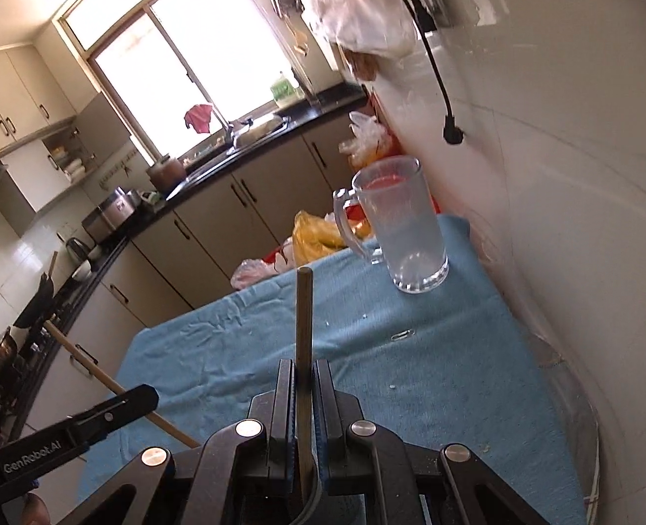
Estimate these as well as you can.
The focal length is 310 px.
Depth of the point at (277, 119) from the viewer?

138.3 centimetres

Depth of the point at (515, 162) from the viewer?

34.0 centimetres

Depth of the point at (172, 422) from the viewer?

36.0 centimetres

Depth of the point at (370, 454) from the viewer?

6.6 centimetres

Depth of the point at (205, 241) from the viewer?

151.0 centimetres

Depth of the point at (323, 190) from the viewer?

139.5 centimetres

